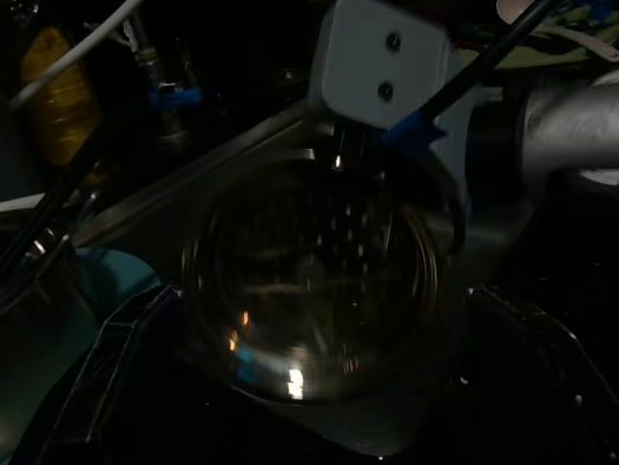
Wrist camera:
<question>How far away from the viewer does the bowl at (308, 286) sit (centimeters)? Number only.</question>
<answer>16.8</answer>
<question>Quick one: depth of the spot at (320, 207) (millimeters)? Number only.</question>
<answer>167</answer>
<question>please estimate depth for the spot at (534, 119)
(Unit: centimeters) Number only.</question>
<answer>20.4</answer>
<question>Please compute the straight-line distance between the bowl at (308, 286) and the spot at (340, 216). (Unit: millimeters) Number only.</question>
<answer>27</answer>
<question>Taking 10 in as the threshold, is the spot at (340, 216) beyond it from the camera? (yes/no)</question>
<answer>No.</answer>
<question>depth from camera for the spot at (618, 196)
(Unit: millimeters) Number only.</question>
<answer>210</answer>
